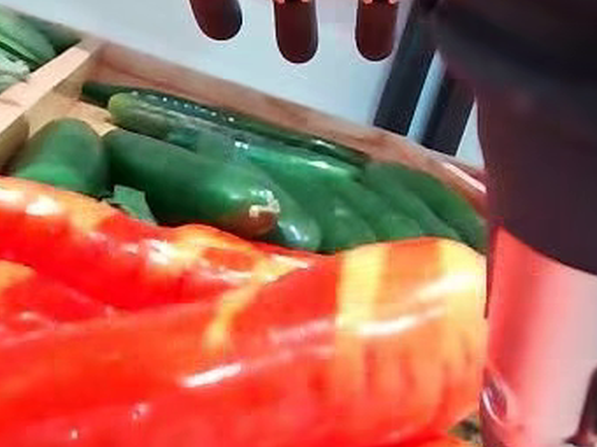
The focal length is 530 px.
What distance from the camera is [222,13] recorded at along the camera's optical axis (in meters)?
0.176

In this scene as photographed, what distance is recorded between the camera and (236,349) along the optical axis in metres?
0.116

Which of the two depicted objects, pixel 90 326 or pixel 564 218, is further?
pixel 90 326

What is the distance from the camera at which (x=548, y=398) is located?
0.260 feet

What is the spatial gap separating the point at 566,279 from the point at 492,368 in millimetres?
26

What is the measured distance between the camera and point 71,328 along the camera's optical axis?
0.383 ft

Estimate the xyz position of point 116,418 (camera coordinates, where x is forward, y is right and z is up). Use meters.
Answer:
(0.108, -0.034, -0.036)

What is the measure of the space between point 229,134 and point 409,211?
179 mm

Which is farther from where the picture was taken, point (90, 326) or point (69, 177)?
point (69, 177)

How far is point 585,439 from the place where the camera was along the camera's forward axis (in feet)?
0.271

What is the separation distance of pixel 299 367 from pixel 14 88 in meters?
0.270

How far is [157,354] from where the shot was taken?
113 mm

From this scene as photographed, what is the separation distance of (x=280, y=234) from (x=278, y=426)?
0.157 m

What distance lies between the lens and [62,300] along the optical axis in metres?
0.143

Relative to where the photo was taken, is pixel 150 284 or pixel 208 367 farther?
pixel 150 284

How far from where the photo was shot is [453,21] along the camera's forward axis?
0.058m

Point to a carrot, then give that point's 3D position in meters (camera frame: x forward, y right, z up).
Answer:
[153, 393], at (0.110, -0.028, -0.033)

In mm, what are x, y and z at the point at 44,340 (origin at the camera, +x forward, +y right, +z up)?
(114, -50, -23)
